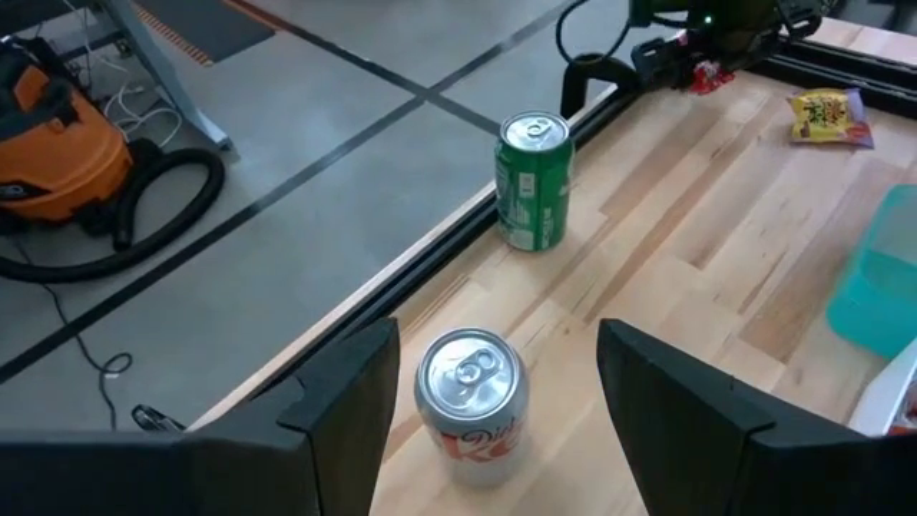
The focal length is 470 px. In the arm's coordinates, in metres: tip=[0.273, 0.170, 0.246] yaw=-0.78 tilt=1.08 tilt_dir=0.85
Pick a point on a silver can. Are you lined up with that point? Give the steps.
Silver can: pixel (466, 394)
Spot straight below the gripper: below the picture
Gap right in the picture ≈ -0.022 m
Gap up in the picture ≈ 0.050 m
Picture right, in the arm's axes = (cos(yaw), sin(yaw)) = (cos(-0.78), sin(-0.78)) = (0.711, -0.703)
Picture up, in the arm's axes = (-sin(yaw), cos(yaw)) = (0.703, 0.711)
Move = gap right * picture right + gap up * picture up = -0.022 * (0.711, -0.703) + 0.050 * (0.703, 0.711) = (0.020, 0.051) m
New position = tip + move = (0.273, 0.170) + (0.020, 0.051) = (0.293, 0.221) m
Distance to move = sqrt(0.020^2 + 0.051^2) = 0.055 m
Lined up (within 0.02 m)? 0.055 >= 0.02, so no
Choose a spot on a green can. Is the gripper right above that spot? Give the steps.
Green can: pixel (533, 181)
Spot straight below the gripper: below the picture
Gap right in the picture ≈ 0.032 m
Gap up in the picture ≈ 0.235 m
Picture right, in the arm's axes = (cos(yaw), sin(yaw)) = (cos(-0.78), sin(-0.78)) = (0.711, -0.703)
Picture up, in the arm's axes = (-sin(yaw), cos(yaw)) = (0.703, 0.711)
Move = gap right * picture right + gap up * picture up = 0.032 * (0.711, -0.703) + 0.235 * (0.703, 0.711) = (0.188, 0.145) m
New position = tip + move = (0.273, 0.170) + (0.188, 0.145) = (0.461, 0.315) m
Distance to move = sqrt(0.188^2 + 0.145^2) = 0.237 m
Lined up (within 0.02 m)? 0.237 >= 0.02, so no
